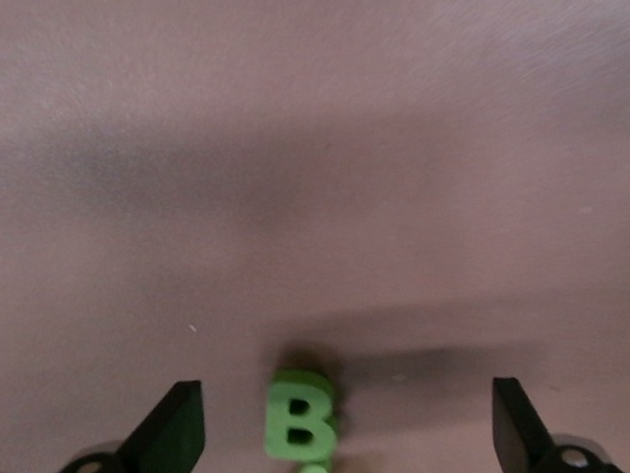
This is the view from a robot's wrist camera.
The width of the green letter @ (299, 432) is 2 cm.
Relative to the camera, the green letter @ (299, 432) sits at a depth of 18 cm.
